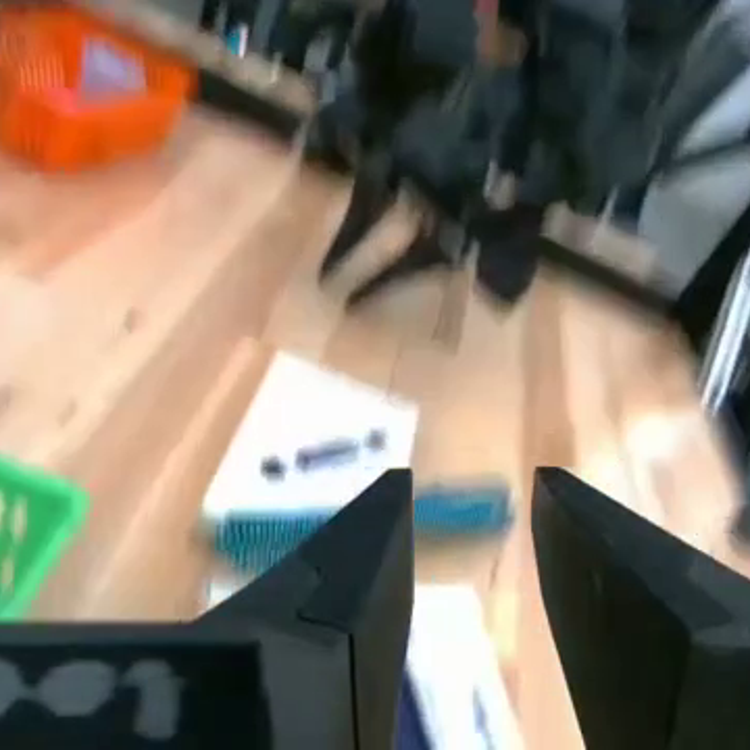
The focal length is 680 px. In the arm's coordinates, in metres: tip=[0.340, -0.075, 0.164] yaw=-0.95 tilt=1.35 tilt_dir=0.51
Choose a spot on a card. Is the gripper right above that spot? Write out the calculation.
Card: pixel (315, 451)
Going straight down, the gripper lands: below the image
Offset right in the image ≈ 0.003 m
Offset up in the image ≈ 0.178 m
Image right, in the arm's axes = (cos(yaw), sin(yaw)) = (cos(-0.95), sin(-0.95)) = (0.582, -0.813)
Image up, in the arm's axes = (-sin(yaw), cos(yaw)) = (0.813, 0.582)
Move = offset right · image right + offset up · image up = 0.003 · (0.582, -0.813) + 0.178 · (0.813, 0.582) = (0.146, 0.101) m
New position = tip + move = (0.340, -0.075) + (0.146, 0.101) = (0.486, 0.026) m
Length of the move = √(0.146² + 0.101²) = 0.178 m
Lined up (within 0.02 m)? 0.178 ≥ 0.02, so no
